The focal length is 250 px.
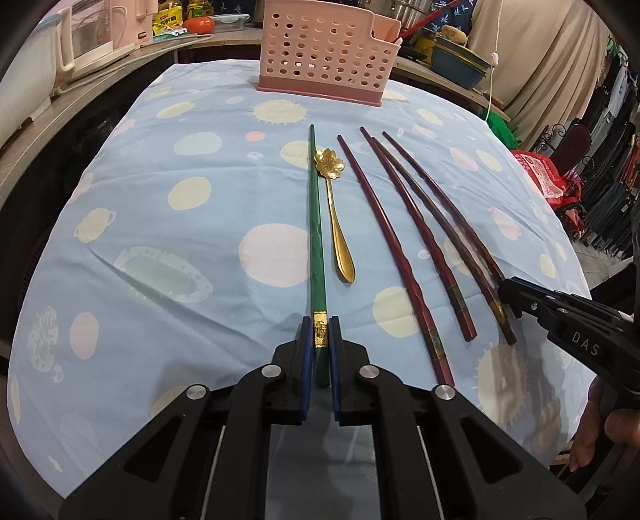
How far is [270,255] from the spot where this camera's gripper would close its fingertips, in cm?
5.0

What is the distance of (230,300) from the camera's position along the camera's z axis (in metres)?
0.126

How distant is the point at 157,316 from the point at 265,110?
243 mm

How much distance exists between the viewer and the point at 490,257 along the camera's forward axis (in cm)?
18.0

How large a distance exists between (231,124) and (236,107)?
0.160ft

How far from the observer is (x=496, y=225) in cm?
20.9

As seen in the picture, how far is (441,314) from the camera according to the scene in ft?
0.473

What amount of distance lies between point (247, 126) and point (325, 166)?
10.4cm

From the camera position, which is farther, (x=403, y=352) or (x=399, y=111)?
(x=399, y=111)

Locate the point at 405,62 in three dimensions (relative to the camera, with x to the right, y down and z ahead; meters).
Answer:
(0.266, -0.621, 0.554)

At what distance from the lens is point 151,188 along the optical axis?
0.517ft

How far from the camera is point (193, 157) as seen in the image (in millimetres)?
183

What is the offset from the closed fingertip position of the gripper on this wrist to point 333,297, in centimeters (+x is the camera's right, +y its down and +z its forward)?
(0.8, -1.4, 0.8)

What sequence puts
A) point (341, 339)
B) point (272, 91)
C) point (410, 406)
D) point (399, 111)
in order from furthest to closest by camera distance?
point (399, 111) > point (272, 91) > point (341, 339) > point (410, 406)

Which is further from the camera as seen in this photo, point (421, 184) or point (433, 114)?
point (433, 114)

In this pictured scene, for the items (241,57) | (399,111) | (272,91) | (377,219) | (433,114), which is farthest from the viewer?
(241,57)

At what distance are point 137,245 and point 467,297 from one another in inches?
9.15

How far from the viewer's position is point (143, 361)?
0.098m

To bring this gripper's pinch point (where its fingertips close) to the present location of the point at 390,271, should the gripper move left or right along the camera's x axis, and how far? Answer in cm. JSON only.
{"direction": "right", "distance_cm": 4.5}

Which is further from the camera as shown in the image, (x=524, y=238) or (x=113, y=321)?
(x=524, y=238)

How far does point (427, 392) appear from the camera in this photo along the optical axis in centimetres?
6.6

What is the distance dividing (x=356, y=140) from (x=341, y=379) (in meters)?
0.230

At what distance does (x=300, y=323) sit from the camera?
12.7cm

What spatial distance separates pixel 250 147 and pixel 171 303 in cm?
15.1

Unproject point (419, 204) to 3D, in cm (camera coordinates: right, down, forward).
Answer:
(8.5, -4.7, 19.7)

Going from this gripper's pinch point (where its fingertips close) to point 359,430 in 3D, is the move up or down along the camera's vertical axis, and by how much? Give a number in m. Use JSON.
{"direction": "down", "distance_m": 0.052}

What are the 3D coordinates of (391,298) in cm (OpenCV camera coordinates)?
(4.3, 2.4, 14.5)
